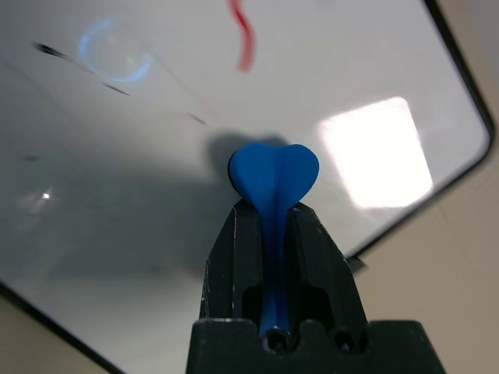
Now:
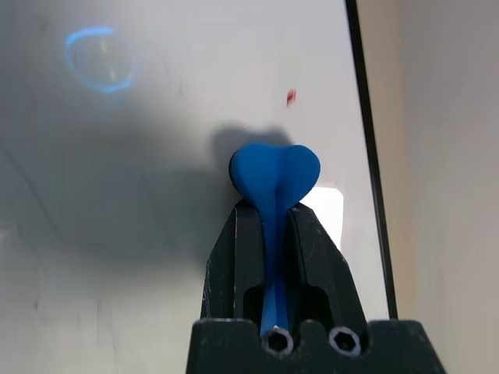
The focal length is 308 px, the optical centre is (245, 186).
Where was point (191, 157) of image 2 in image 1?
[182, 16]
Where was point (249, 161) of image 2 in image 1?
moved
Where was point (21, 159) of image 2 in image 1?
[31, 76]
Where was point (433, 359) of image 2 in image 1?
on the gripper
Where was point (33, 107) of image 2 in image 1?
[18, 17]
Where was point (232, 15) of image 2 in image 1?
out of view
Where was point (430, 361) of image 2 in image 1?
on the gripper
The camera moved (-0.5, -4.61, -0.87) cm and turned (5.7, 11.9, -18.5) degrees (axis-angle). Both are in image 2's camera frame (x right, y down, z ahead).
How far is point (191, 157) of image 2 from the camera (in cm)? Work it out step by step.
In image 1: (182, 16)
Lens distortion: small
Corrected for the turn = (182, 16) rotated by (-5.7, -11.9, 18.5) degrees = (172, 26)
Disparity in y = 26 - 157 = -131 px
Pixels from centre = 26 - 186 = -160 px
Depth = (focal length * move down - pixels from centre * move ahead) / disparity = (308 * (-4.61) - (-160) * (-0.87)) / (-131) = (-1419.88 - 139.2) / (-131) = -1559.08 / (-131) = 11.9 cm
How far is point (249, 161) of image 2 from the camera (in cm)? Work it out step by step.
In image 1: it moved, so can't triangulate
Estimated depth ≈ 11.6 cm
